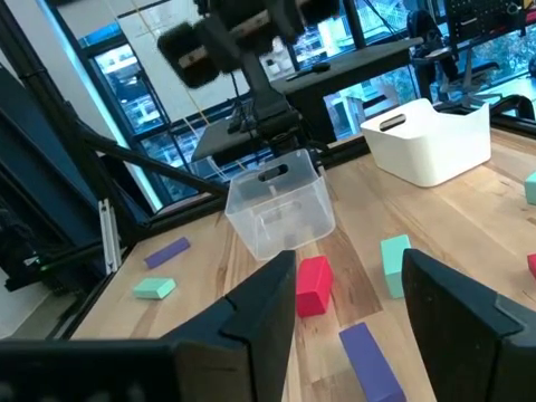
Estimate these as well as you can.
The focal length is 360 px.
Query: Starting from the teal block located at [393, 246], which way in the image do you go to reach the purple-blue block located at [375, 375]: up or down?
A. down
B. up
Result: A
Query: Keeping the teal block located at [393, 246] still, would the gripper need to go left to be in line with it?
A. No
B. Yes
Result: A
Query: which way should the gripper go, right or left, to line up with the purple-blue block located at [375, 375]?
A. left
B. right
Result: B
